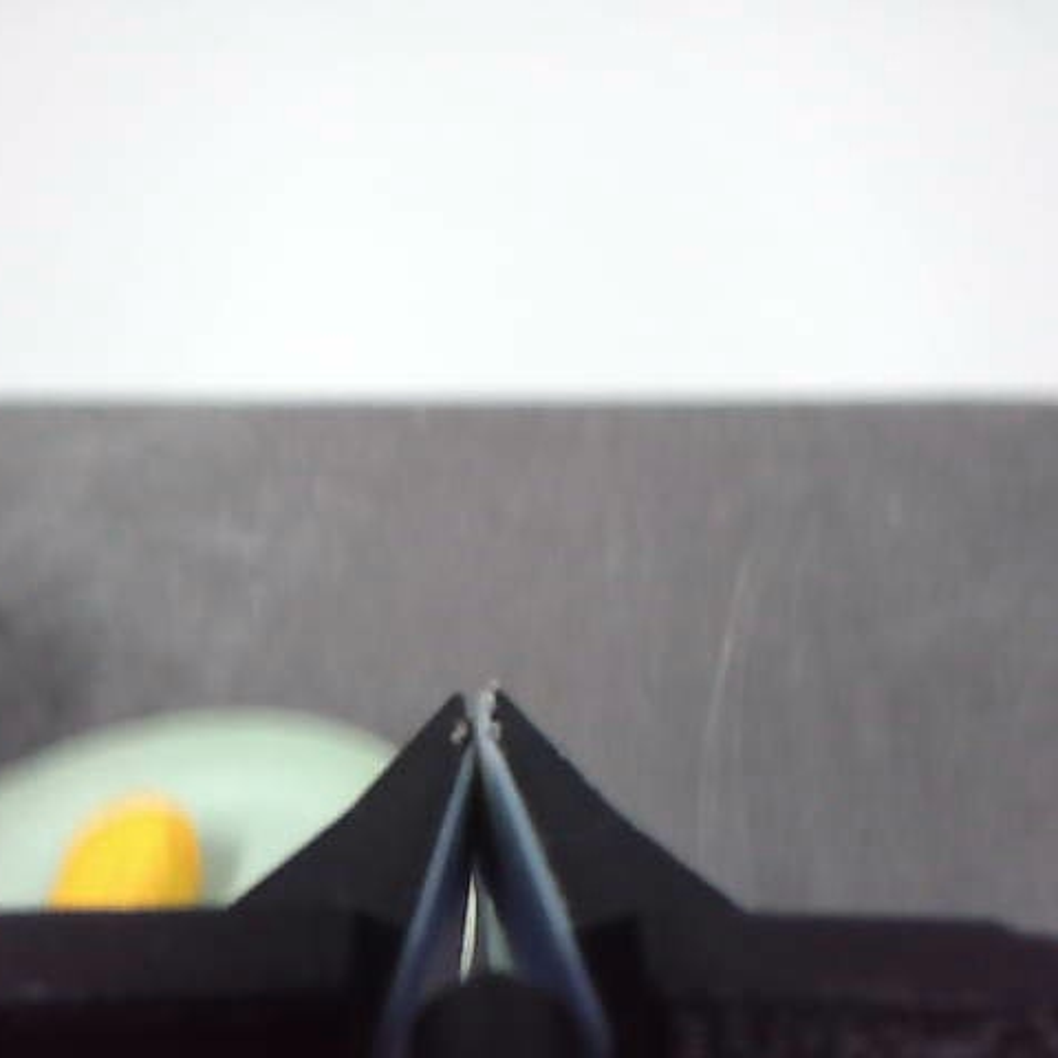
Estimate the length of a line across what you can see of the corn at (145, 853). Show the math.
Real span ≈ 4.2 cm
Edges: (65, 853), (201, 853)
Span in pixels = 201 - 65 = 136 px
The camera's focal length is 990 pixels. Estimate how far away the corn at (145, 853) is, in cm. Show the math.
Depth = focal length × real span / span in pixels = 990 × 4.2 / 136 = 30.6 cm
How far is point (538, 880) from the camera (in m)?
0.085
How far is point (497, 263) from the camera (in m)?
0.781
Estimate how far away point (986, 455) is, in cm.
66.4
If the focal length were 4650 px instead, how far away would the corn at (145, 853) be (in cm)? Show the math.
Depth = focal length × real span / span in pixels = 4650 × 4.2 / 136 = 143.6 cm
